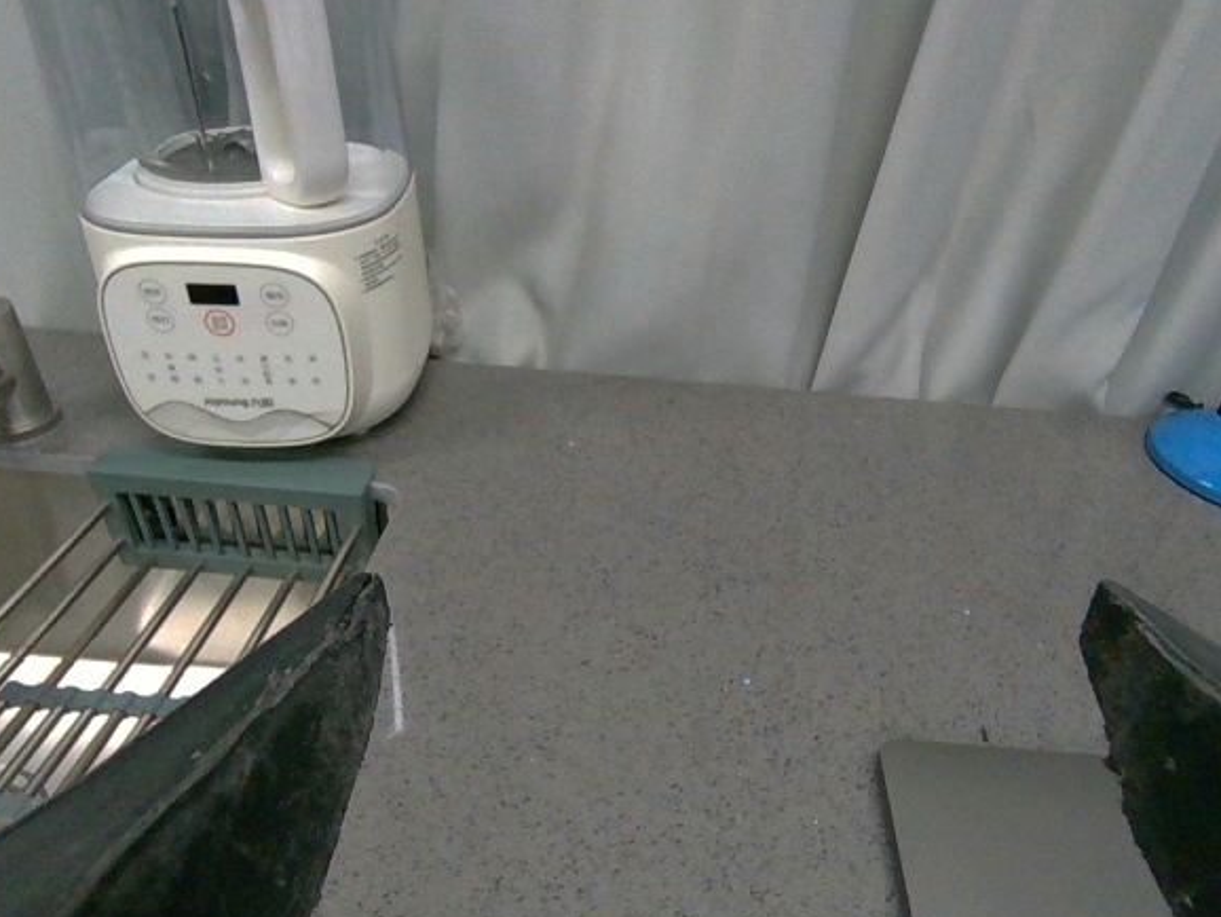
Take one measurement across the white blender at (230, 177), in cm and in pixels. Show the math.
Real size ~ 20.0 cm
Opposite edges: (82, 199), (398, 154)
Size in pixels = sqrt((398 - 82)**2 + (199 - 154)**2) = 319 px
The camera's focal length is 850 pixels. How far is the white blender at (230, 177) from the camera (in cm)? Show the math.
Distance from the camera = focal length * real size / size in pixels = 850 * 20.0 / 319 = 53.3 cm
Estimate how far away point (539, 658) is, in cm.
45.8
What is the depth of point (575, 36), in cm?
60.4
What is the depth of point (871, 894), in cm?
35.8
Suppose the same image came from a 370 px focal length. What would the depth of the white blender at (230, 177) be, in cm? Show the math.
Distance from the camera = focal length * real size / size in pixels = 370 * 20.0 / 319 = 23.2 cm
